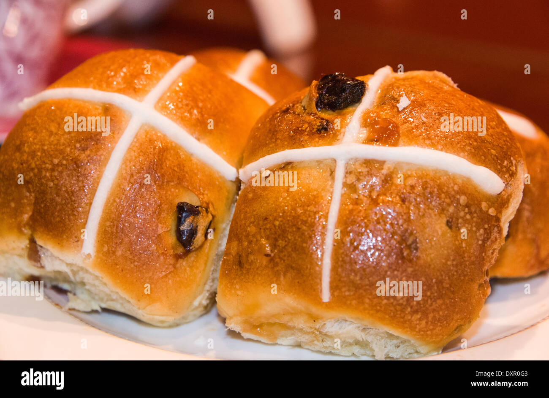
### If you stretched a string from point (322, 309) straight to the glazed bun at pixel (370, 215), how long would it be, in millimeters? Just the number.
26

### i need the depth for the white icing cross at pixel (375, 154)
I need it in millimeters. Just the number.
189

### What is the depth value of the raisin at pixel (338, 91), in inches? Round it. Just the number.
8

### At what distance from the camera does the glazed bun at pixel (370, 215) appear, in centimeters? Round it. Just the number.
18

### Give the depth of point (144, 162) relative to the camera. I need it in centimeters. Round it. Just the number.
20

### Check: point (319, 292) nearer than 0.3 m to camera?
Yep.

